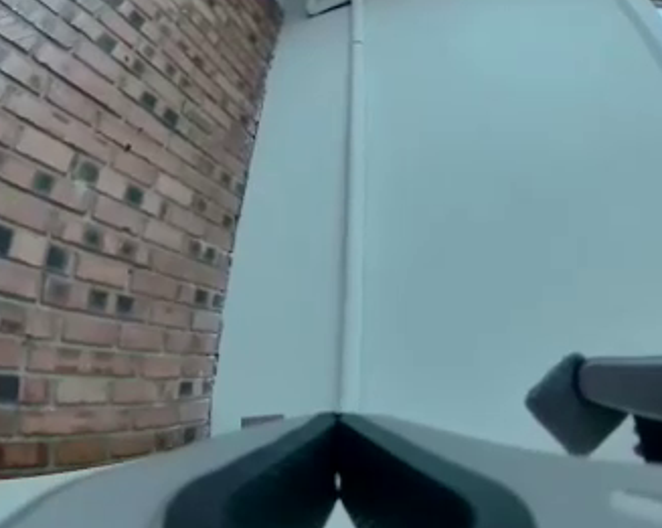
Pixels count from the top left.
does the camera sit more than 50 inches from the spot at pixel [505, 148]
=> no
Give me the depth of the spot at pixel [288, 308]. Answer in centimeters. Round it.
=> That's 72 centimeters.
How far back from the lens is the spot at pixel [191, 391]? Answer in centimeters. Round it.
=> Somewhere near 69 centimeters.
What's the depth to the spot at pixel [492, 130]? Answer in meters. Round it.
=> I'd say 0.64 meters.
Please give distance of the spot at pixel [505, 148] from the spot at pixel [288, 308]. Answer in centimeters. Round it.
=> approx 63 centimeters
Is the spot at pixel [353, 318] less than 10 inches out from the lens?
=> no
